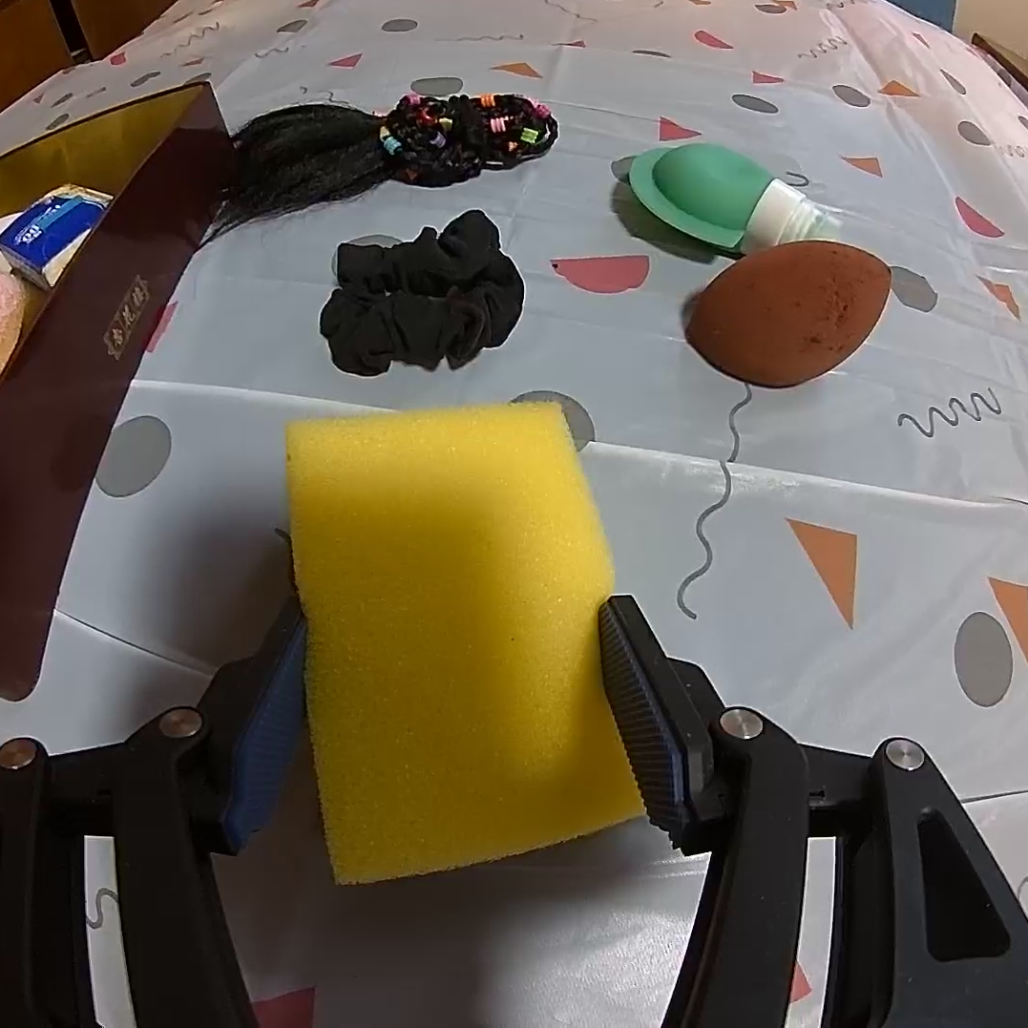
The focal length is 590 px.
is the black scrunchie left or right of the brown egg-shaped makeup sponge at x=792, y=313 in this picture?
A) right B) left
Answer: B
I need the image direction: is the yellow sponge at x=451, y=533 up or down from the black scrunchie in this shot?
A) up B) down
Answer: B
In the wrist camera image, does the green silicone bottle need to be moved right or left to be at the black scrunchie?
A) left B) right
Answer: A
If the yellow sponge at x=451, y=533 is the reference, is the green silicone bottle farther from the camera or closer?
A) farther B) closer
Answer: A
